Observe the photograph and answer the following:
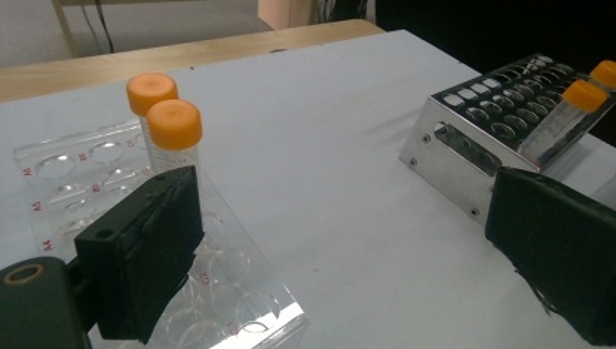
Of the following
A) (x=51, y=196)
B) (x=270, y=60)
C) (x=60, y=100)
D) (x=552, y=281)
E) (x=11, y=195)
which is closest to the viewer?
(x=552, y=281)

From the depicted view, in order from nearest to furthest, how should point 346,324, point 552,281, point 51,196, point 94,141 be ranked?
point 552,281, point 51,196, point 94,141, point 346,324

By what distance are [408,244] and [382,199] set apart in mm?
46

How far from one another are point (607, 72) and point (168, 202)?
0.311 meters

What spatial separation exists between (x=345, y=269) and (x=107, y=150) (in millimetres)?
168

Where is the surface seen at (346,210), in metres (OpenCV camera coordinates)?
(0.032, 0.030, 0.269)

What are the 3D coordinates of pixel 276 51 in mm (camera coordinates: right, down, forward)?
(-47, -187, 490)

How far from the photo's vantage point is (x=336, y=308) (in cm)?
21.0

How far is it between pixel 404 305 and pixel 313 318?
0.210 feet

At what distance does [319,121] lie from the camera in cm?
34.8

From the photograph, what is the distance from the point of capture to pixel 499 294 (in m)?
0.236

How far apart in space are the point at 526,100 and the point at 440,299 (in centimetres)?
20.5

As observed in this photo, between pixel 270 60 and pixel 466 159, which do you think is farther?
pixel 270 60

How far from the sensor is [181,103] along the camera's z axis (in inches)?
5.31

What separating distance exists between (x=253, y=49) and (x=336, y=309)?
0.399 metres

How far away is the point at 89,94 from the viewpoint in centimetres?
31.8

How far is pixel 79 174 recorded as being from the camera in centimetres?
16.5

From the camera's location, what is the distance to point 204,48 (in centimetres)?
46.0

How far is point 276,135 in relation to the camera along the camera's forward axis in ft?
1.049

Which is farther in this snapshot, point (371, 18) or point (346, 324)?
point (371, 18)

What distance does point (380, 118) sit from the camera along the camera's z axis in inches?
14.63

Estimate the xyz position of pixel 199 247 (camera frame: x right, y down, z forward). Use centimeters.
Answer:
(-5.0, 3.4, 15.0)

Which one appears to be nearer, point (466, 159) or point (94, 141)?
point (94, 141)
